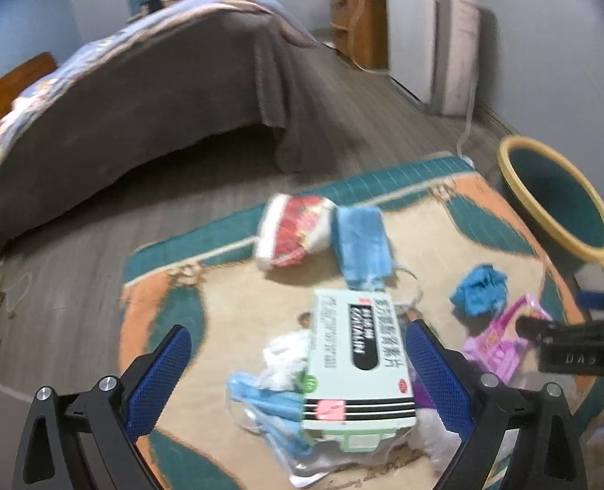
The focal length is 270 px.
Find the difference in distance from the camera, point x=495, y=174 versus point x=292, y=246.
approximately 39.7 centimetres
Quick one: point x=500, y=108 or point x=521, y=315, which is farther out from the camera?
point x=500, y=108
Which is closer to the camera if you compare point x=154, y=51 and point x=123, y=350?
point x=123, y=350
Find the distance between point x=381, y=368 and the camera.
approximately 16.1 centimetres
